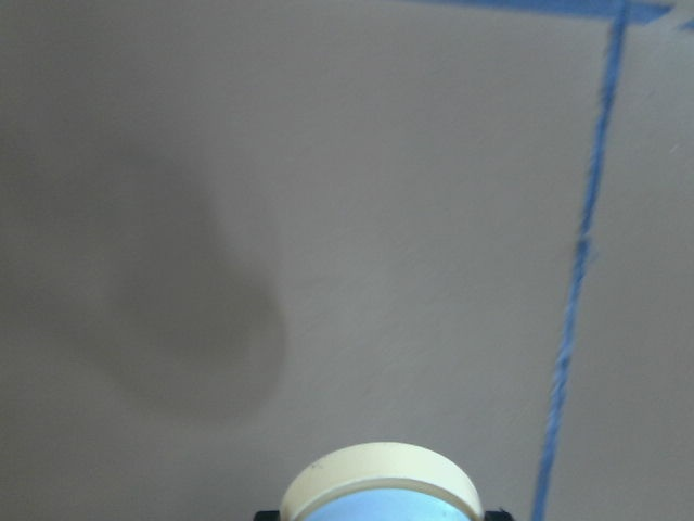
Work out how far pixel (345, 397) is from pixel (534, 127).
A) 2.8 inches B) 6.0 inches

B

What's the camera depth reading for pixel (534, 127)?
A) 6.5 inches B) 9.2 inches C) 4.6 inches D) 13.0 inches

B

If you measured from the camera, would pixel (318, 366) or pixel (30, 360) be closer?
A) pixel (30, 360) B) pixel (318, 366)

A

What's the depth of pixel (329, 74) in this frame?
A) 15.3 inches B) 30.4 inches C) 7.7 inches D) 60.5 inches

C

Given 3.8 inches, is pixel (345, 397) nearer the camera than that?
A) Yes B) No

B

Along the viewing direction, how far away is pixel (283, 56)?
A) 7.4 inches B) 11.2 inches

A

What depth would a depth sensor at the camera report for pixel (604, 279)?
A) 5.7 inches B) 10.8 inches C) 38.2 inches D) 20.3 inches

B

